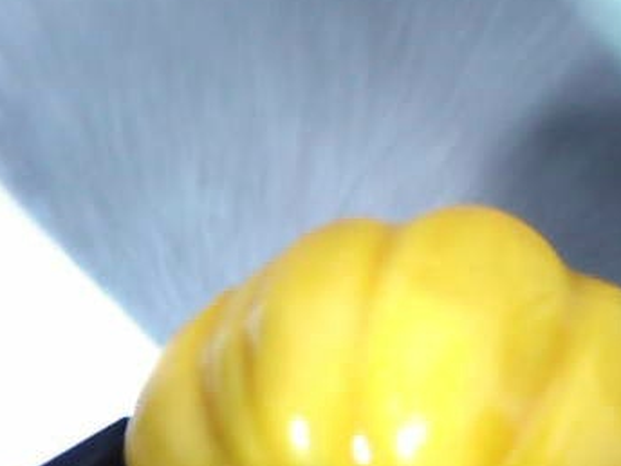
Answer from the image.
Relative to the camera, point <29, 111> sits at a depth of 22.9 cm.
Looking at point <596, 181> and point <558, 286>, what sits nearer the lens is point <558, 286>.
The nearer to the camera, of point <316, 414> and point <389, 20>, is point <316, 414>.
